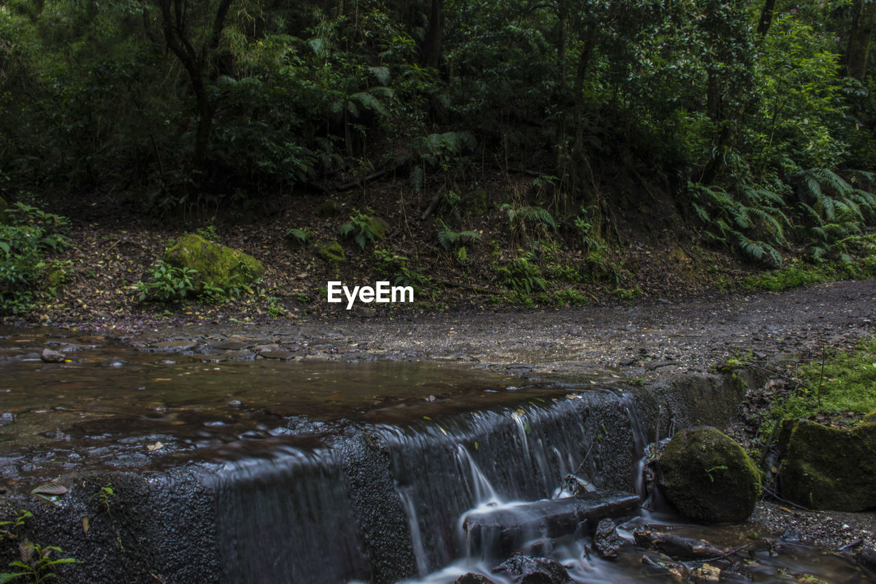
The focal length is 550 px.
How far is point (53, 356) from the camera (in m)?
5.668
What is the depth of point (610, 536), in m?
3.701
